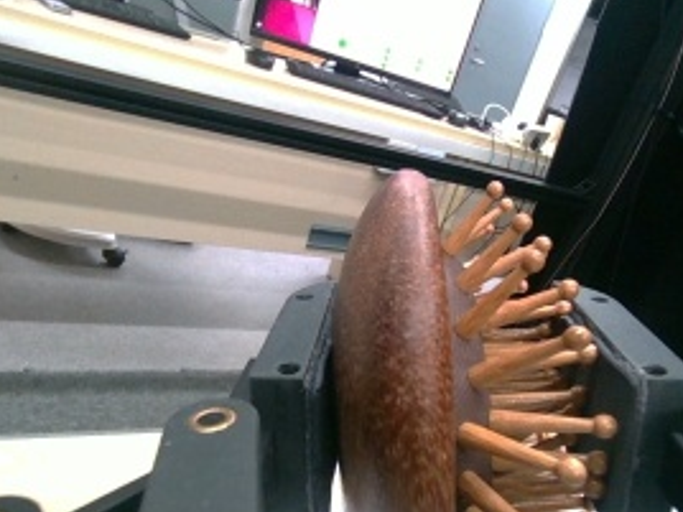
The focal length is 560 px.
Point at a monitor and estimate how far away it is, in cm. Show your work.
Pixel: (396, 34)
Opposite edges: (276, 42), (467, 42)
Apparent span = 467 - 276 = 191 px
Actual span ≈ 57.0 cm
Distance = focal length * actual span / apparent span = 560 * 57.0 / 191 = 167.1 cm
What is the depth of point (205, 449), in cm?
6.8
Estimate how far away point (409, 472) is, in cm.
7.2
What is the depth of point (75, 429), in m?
1.140
